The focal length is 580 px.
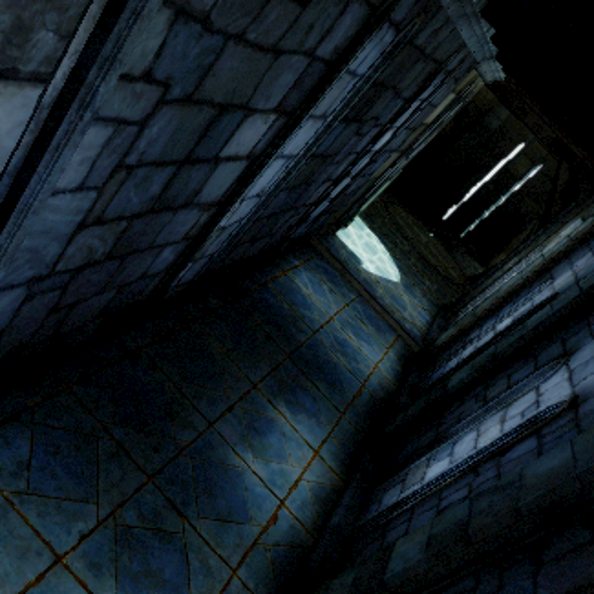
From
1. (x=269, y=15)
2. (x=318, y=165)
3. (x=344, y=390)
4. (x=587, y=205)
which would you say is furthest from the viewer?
(x=587, y=205)

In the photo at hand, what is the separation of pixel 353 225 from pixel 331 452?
821cm

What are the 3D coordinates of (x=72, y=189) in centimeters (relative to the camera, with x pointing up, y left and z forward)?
(56, 120, 310)

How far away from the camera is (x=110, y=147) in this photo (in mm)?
3112

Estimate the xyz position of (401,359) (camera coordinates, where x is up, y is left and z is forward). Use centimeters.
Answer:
(-116, -181, 1054)

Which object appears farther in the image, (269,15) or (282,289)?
(282,289)

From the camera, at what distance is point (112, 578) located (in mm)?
3812

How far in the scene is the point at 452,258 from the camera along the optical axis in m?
19.6

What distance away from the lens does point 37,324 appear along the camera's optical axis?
4139mm

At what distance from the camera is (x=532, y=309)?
841cm

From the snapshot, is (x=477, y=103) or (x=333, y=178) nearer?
(x=333, y=178)

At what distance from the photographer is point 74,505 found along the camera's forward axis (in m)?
4.01

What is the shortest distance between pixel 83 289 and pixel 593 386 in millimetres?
3980

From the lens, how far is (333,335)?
30.4 feet

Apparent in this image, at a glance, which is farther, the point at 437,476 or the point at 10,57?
the point at 437,476

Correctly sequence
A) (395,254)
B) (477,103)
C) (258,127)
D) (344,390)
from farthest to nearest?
(477,103), (395,254), (344,390), (258,127)

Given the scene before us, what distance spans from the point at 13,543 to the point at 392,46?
206 inches

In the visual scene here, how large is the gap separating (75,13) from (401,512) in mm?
4645

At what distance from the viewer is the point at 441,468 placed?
556 centimetres

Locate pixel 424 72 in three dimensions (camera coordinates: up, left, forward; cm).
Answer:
(261, -148, 759)

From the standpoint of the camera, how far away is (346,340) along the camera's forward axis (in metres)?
9.44

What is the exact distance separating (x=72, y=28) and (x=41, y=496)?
3.08 metres

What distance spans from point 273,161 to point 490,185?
17.7 meters
